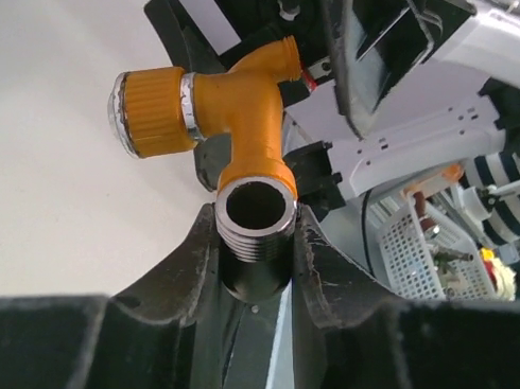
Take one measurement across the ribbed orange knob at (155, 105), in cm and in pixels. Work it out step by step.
True span: about 3.6 cm
Edge pixels: (150, 70), (163, 153)
Span in pixels = sqrt((163 - 150)^2 + (153 - 70)^2) = 84 px
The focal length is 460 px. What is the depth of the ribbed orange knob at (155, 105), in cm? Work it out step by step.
Depth = focal length * true span / span in pixels = 460 * 3.6 / 84 = 19.7 cm
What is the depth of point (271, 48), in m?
0.21
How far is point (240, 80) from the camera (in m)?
0.20
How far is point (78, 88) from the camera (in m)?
0.52
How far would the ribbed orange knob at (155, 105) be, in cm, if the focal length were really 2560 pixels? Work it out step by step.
Depth = focal length * true span / span in pixels = 2560 * 3.6 / 84 = 109.7 cm
